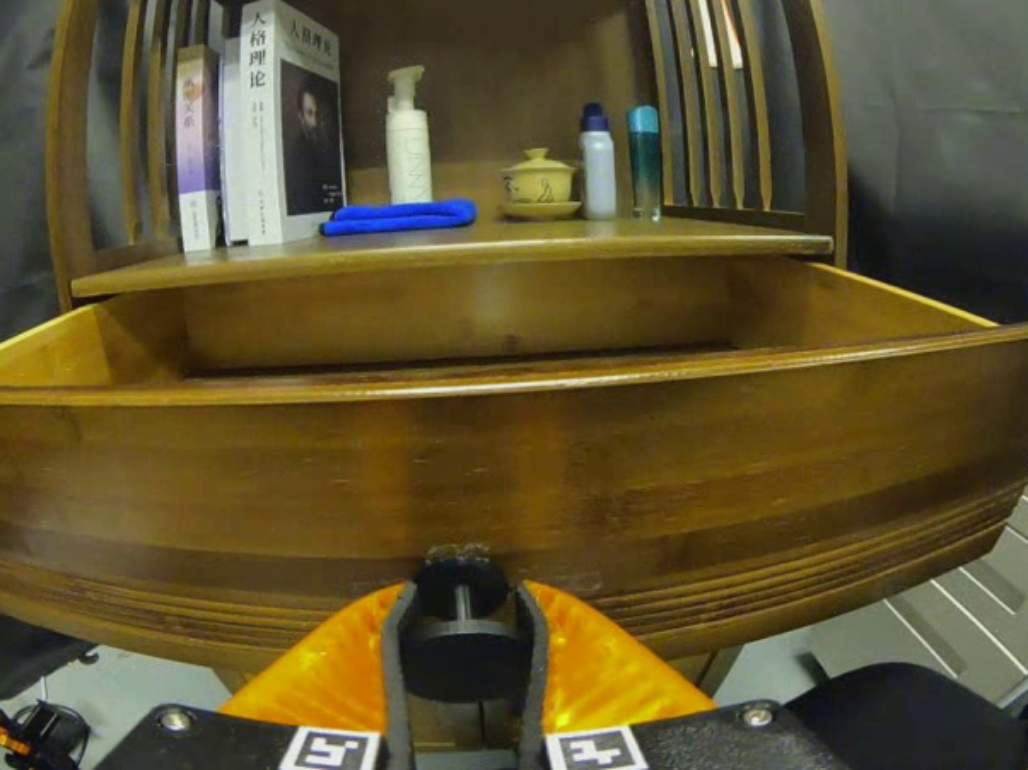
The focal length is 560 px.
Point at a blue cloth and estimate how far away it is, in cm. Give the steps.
Location: (415, 215)
Edge pixels: (324, 222), (476, 211)
Size in the image = √((476 − 324)² + (222 − 211)²) = 152 px
Real size ≈ 14.3 cm
Distance = focal length × real size / size in the image = 560 × 14.3 / 152 = 52.7 cm
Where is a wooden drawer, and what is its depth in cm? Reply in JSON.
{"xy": [726, 437], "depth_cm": 14.8}
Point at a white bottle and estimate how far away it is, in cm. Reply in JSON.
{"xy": [407, 122], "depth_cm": 51.9}
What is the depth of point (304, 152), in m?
0.487
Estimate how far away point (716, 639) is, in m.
0.164
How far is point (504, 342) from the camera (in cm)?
46.0
